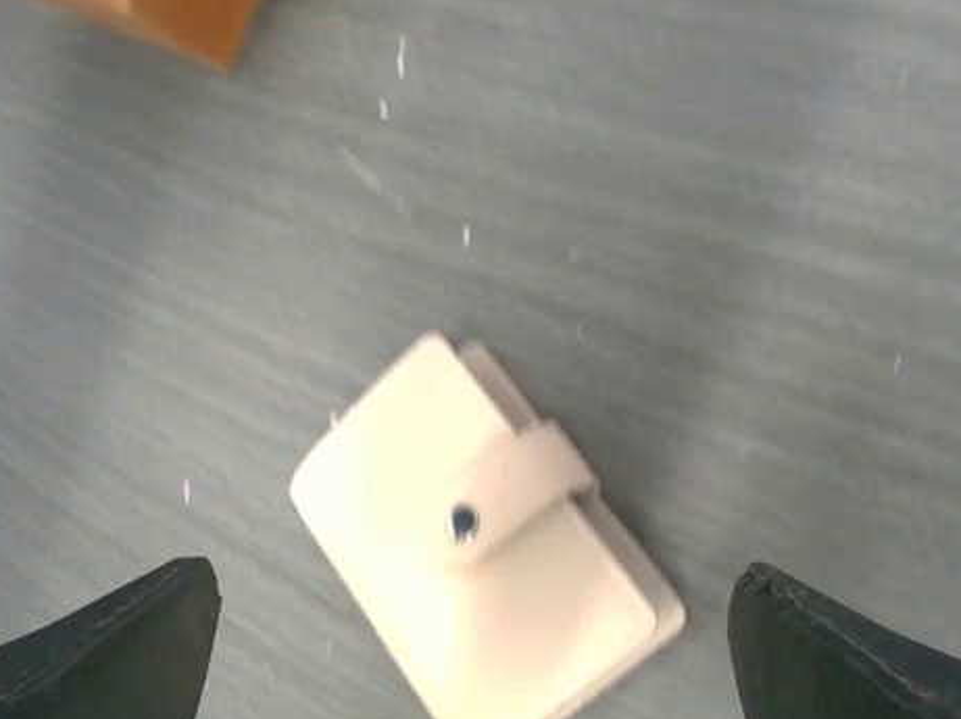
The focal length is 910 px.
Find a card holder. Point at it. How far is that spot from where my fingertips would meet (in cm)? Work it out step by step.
Where the fingertips would meet: at (464, 583), depth ≈ 14.9 cm
Card holder: at (515, 597), depth ≈ 23.6 cm
Forward = object depth - fingertip depth = 23.6 - 14.9 = 8.7 cm
Right of the fingertips ≈ 1.2 cm
Down from the fingertips ≈ 1.4 cm
Total distance = √(forward² + right² + down²) = √(8.7² + 1.2² + 1.4²) = 8.9 cm
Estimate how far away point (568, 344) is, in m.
0.259
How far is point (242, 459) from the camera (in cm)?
31.4
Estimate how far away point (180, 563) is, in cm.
14.6
